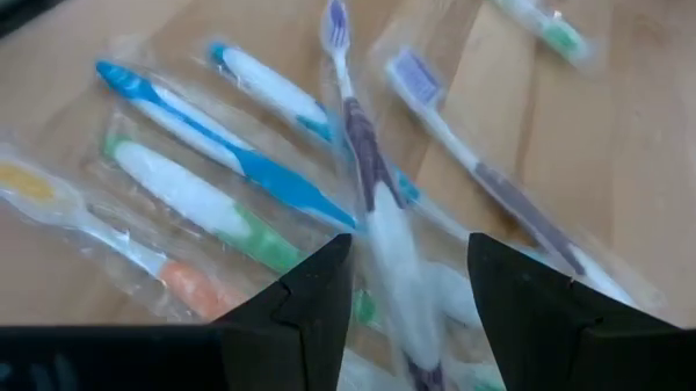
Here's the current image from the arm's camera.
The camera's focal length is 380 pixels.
vertical gripper jog to the toothbrush at (158, 102) in wrist frame: 0.034 metres up.
approach-axis distance from the jaw tips to the toothbrush at (158, 102): 0.055 metres.
side shift to align with the handle at (210, 297): 0.062 metres left.
the toothbrush at (158, 102) lateral displacement from the jaws: 0.097 metres left.
Wrist camera up/down from the gripper axis toward the handle at (210, 297): Down.
